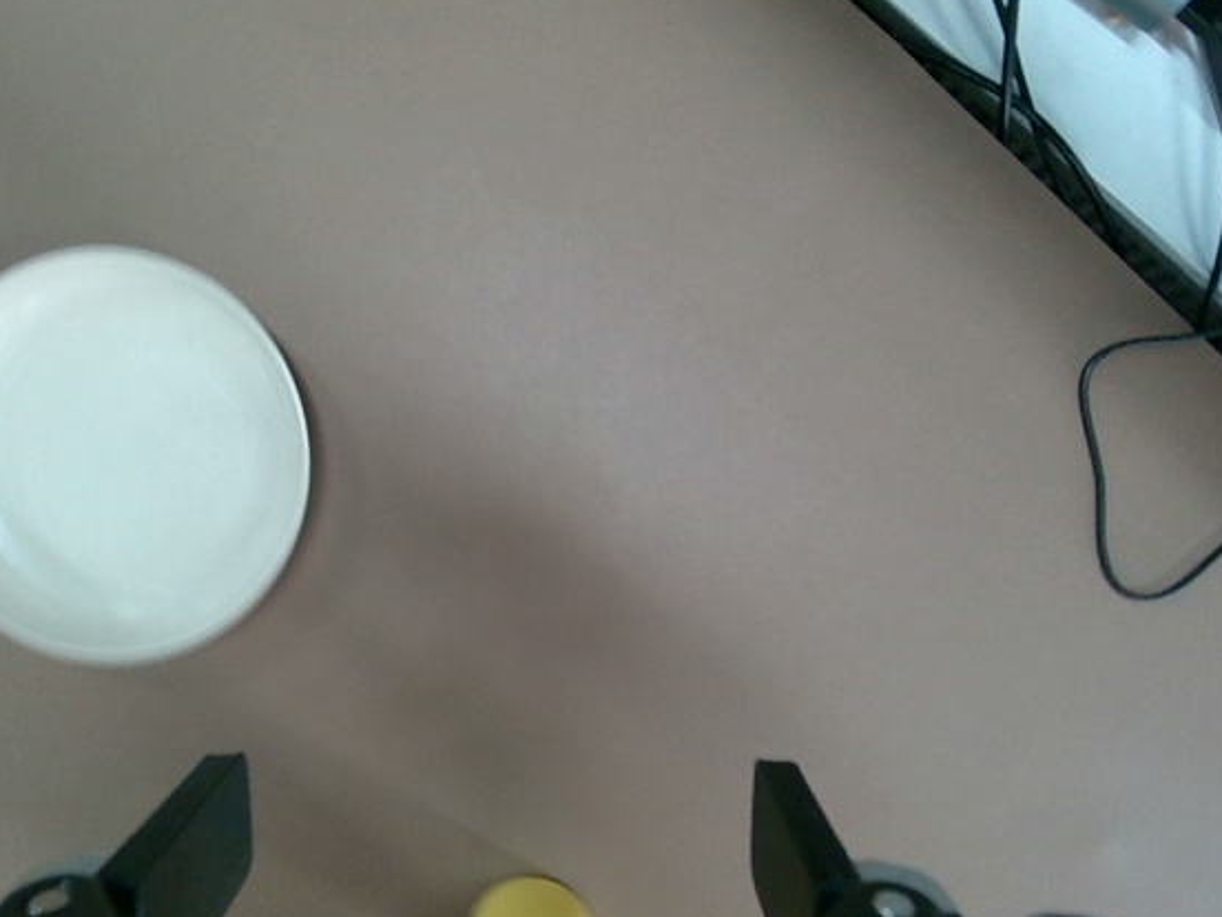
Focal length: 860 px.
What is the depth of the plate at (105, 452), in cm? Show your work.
Actual size: about 20.2 cm
Opposite edges: (106, 246), (106, 663)
Size in the image = 663 - 246 = 417 px
Depth = focal length * actual size / size in the image = 860 * 20.2 / 417 = 41.7 cm
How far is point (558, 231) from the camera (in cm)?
43.2
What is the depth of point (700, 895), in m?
0.45
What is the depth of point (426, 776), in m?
0.44
